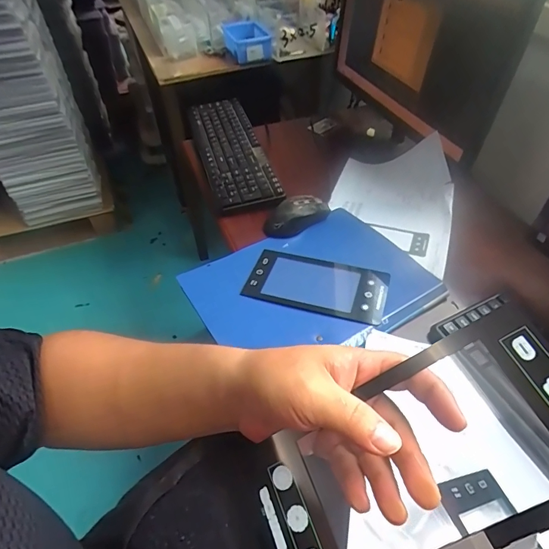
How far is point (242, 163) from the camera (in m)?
0.790
